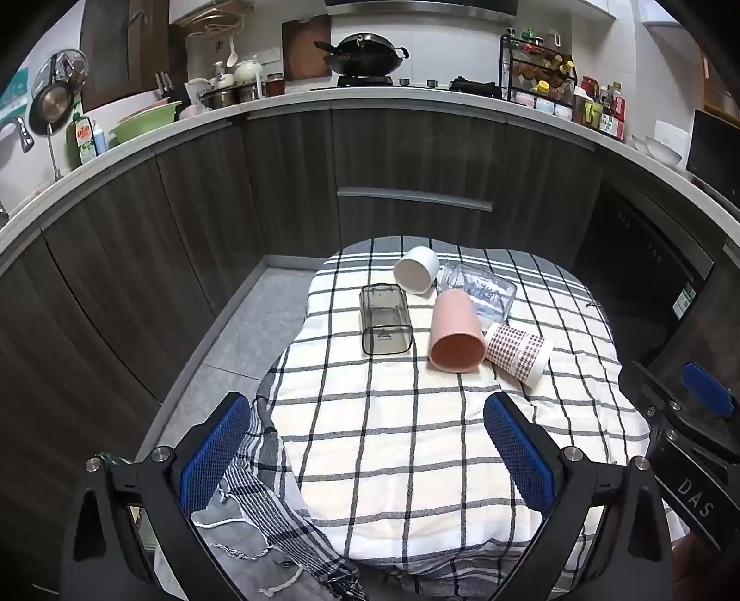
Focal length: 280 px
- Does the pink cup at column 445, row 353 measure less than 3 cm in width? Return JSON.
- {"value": false}
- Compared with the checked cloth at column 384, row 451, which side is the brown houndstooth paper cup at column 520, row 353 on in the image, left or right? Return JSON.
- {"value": "right"}
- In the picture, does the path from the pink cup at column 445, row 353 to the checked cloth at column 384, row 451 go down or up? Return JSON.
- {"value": "down"}
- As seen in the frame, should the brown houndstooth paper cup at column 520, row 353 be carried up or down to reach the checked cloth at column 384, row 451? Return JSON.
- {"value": "down"}
